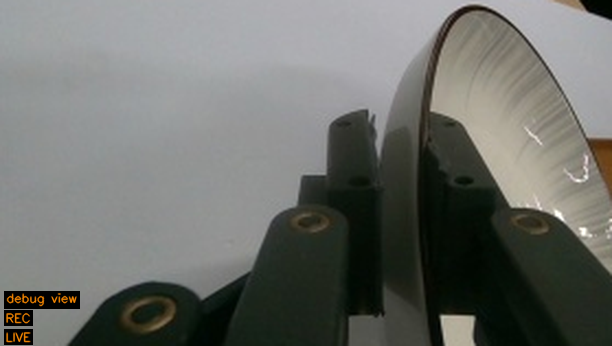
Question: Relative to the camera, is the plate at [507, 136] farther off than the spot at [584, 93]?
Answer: No

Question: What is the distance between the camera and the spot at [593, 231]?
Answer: Relative to the camera, the spot at [593, 231] sits at a depth of 7.4 in.

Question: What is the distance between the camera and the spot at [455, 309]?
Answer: The depth at the spot at [455, 309] is 3.4 in.

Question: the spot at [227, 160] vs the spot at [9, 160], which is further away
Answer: Out of the spot at [227, 160] and the spot at [9, 160], the one further from the camera is the spot at [227, 160].

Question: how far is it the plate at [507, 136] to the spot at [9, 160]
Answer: As the crow flies, the plate at [507, 136] to the spot at [9, 160] is 7.3 in.

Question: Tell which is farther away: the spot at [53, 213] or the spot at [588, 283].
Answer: For the spot at [53, 213] versus the spot at [588, 283], the deeper object is the spot at [53, 213].

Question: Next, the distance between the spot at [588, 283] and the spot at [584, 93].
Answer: The spot at [584, 93] lies at a distance from the spot at [588, 283] of about 19.4 in.

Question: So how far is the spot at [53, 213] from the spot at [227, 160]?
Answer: The distance separating the spot at [53, 213] and the spot at [227, 160] is roughly 2.7 in.

